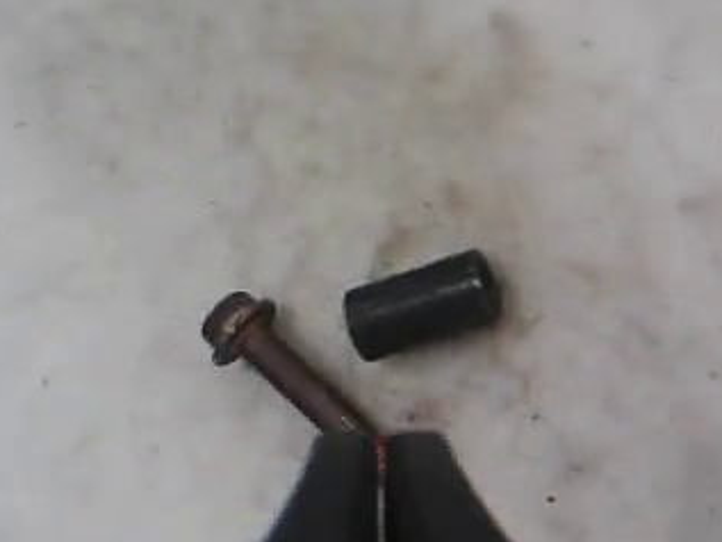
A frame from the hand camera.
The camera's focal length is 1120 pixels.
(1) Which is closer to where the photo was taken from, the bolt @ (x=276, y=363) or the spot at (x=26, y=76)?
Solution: the bolt @ (x=276, y=363)
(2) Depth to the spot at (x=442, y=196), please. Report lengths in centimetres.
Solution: approx. 26.9 centimeters
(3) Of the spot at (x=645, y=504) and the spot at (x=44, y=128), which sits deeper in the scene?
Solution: the spot at (x=44, y=128)
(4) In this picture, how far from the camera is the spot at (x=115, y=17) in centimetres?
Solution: approx. 30.6 centimeters
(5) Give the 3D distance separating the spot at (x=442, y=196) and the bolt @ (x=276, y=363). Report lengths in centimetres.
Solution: approx. 5.7 centimeters
